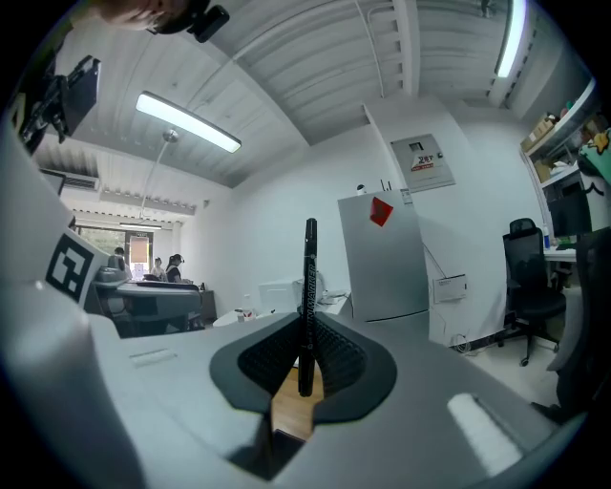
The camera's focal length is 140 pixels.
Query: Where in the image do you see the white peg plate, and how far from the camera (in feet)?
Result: white peg plate not visible
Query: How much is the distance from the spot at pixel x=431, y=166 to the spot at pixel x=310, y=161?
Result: 4.5 ft
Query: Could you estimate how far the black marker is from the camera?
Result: 0.3 ft
